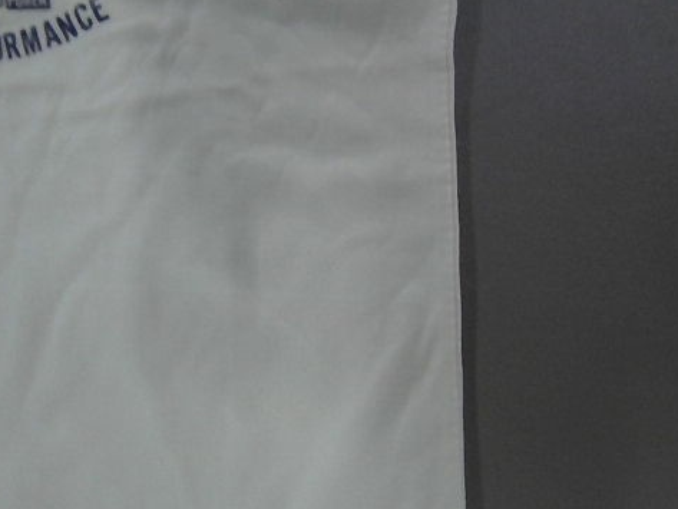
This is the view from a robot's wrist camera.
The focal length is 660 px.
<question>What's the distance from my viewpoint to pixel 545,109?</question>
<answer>Roughly 21.0 centimetres.</answer>
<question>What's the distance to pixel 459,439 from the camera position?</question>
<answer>Approximately 21.6 centimetres.</answer>
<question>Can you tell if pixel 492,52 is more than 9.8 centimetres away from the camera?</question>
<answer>yes</answer>
